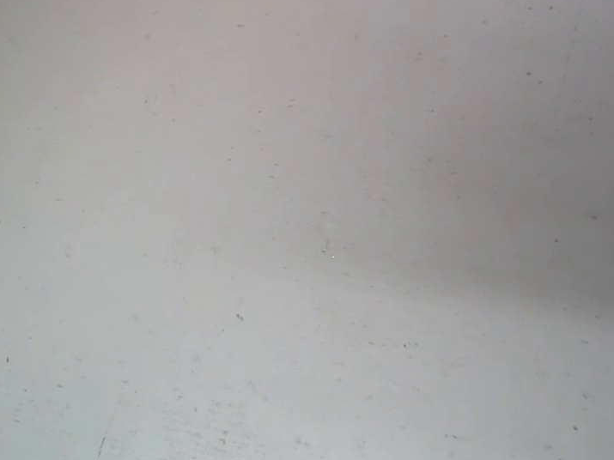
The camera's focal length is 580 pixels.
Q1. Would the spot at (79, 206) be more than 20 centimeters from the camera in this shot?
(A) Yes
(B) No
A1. A

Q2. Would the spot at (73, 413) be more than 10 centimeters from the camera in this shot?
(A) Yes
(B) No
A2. A

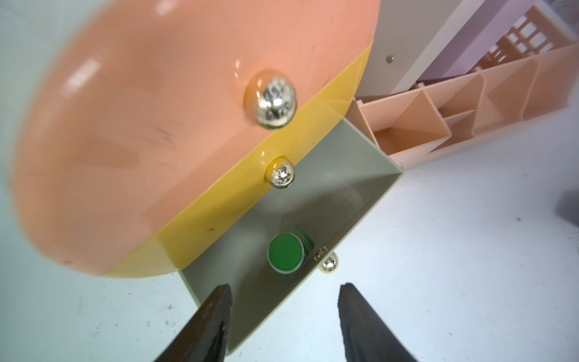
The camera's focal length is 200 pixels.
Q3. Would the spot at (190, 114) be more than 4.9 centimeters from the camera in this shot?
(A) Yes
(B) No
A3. A

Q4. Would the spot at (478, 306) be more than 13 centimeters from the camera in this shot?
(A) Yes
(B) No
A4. A

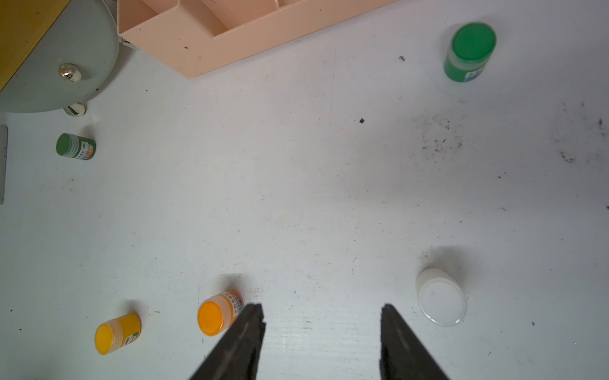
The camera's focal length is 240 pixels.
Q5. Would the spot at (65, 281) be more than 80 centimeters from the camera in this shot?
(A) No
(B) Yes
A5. A

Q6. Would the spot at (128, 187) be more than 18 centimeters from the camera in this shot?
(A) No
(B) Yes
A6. B

